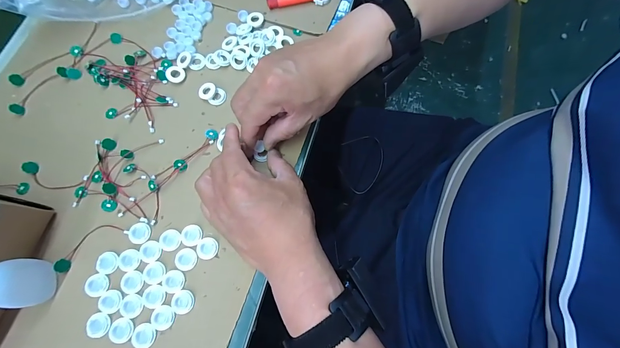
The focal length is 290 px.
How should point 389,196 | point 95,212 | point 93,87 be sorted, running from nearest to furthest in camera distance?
point 95,212 < point 93,87 < point 389,196

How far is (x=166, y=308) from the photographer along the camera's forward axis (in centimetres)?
29.7

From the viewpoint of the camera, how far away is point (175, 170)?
33.5cm

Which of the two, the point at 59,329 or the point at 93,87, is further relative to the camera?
the point at 93,87

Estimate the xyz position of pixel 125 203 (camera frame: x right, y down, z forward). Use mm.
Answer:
(-212, 33, 330)

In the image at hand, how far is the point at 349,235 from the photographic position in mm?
471

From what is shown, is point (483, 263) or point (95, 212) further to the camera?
point (95, 212)

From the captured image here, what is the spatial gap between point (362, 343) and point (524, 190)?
209mm

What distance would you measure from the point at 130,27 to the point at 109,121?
0.473ft

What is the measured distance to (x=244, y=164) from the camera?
0.280 metres

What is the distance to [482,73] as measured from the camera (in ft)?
3.937

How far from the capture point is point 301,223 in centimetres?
27.4

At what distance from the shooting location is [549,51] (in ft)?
4.066

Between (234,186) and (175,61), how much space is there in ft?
0.724

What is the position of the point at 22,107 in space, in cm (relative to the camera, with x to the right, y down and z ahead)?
(-36.4, -8.4, 36.5)

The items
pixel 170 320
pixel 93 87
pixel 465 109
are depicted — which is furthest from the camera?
pixel 465 109

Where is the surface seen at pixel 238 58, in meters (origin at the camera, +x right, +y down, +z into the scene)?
(-0.093, -0.151, 0.377)

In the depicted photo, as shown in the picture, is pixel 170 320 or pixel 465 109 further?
pixel 465 109

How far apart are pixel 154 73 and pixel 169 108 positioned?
0.053 m

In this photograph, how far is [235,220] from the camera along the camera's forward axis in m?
0.270

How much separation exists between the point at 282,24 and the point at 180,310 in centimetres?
37.0

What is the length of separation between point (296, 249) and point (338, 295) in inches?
2.10

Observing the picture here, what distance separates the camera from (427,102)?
1.154 meters
